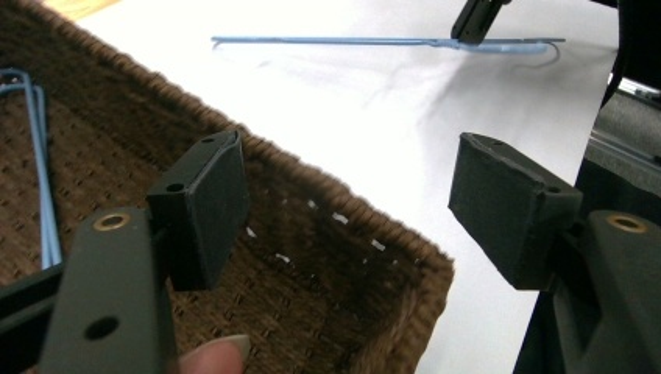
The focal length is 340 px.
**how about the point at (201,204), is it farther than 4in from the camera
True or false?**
False.

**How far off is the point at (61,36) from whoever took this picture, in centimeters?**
It's 17.2cm away.

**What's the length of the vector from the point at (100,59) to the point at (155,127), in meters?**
roughly 0.040m

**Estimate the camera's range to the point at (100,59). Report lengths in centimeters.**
That's 16.4cm.

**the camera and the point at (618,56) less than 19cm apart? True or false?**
False.

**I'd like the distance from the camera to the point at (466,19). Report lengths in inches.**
It's 11.6in away.

